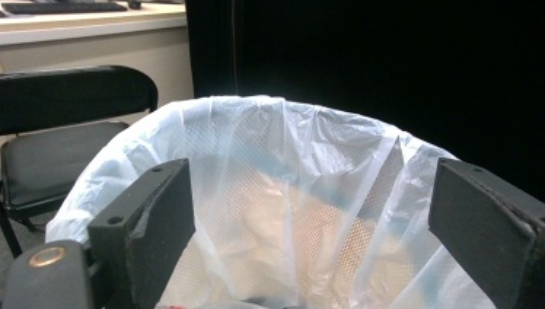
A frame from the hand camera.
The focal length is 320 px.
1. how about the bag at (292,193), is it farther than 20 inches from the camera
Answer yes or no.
no
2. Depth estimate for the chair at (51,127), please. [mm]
806 millimeters from the camera.
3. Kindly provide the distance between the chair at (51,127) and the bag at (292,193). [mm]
Just about 781 millimeters.
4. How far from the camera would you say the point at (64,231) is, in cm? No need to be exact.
12 centimeters from the camera.
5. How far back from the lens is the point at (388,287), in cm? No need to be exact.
The camera is 26 centimeters from the point at (388,287).
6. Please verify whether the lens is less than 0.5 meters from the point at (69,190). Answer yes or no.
no
